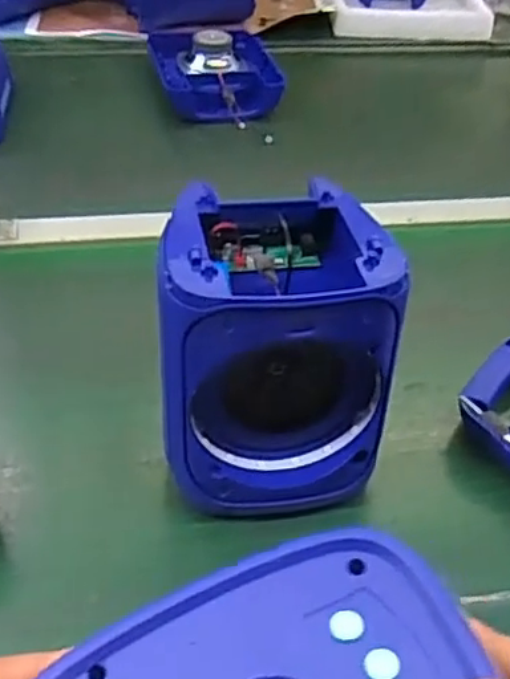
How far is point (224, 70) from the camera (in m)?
1.18
